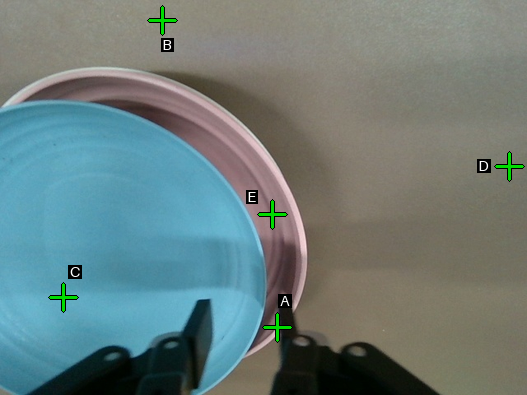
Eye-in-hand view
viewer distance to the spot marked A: 18.6 cm
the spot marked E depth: 17.5 cm
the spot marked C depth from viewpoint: 21.1 cm
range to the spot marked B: 16.5 cm
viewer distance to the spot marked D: 18.2 cm
